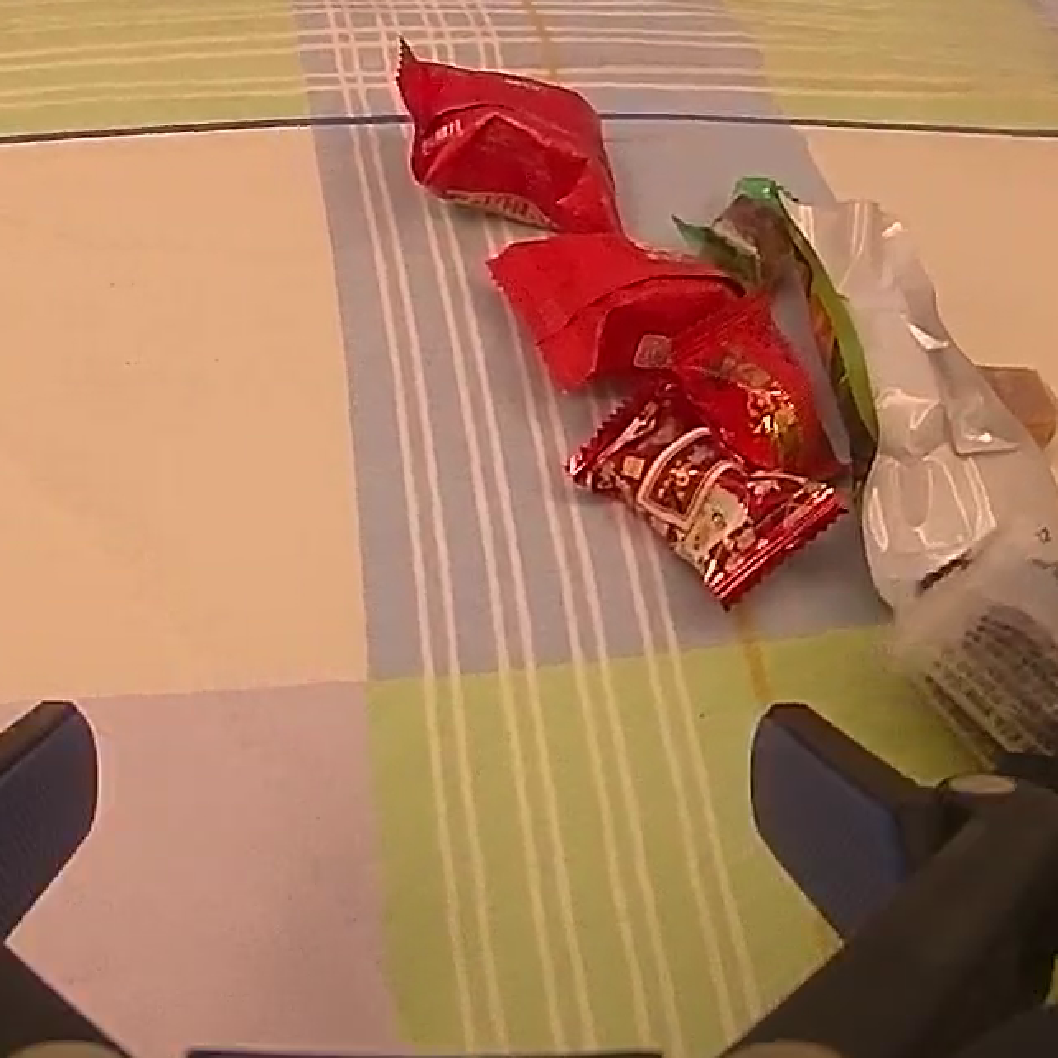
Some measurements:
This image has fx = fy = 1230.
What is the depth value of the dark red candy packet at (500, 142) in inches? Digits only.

11.7

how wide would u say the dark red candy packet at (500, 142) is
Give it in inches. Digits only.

1.4

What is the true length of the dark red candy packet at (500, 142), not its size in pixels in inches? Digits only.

2.0

